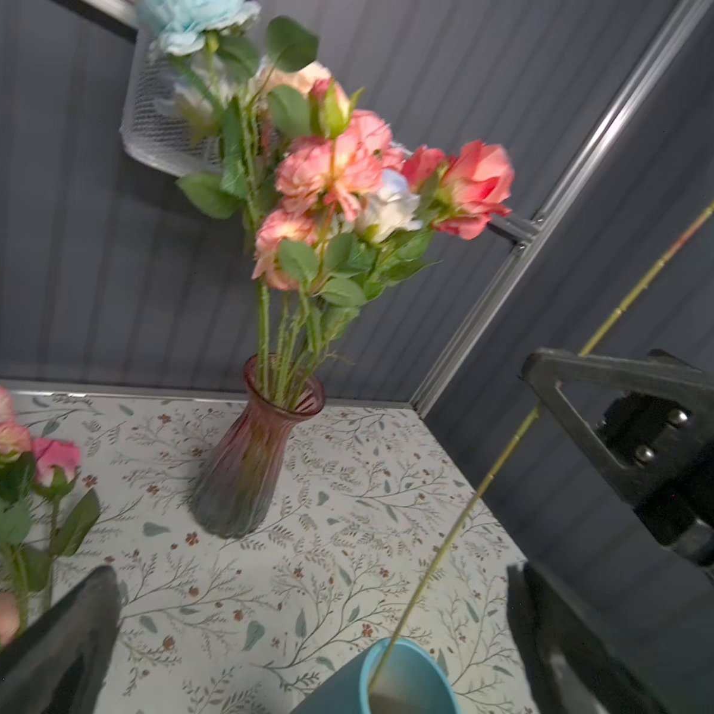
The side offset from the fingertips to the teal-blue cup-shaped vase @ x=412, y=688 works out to 6.5 centimetres right.
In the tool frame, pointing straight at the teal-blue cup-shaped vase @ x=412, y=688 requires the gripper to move down.
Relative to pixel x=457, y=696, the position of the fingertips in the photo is higher.
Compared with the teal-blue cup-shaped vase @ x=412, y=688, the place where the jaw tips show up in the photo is higher.
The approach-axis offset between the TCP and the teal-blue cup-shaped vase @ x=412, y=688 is 8.3 centimetres.
